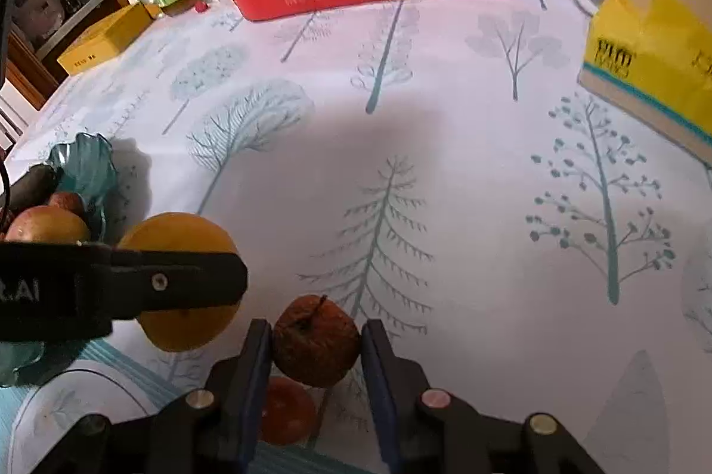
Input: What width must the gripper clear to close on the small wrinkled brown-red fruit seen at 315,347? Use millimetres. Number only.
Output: 28
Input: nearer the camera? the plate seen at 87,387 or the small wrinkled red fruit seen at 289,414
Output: small wrinkled red fruit
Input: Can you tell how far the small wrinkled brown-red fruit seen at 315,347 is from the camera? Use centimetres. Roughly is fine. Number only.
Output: 11
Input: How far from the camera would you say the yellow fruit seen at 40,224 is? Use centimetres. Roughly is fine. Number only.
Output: 18
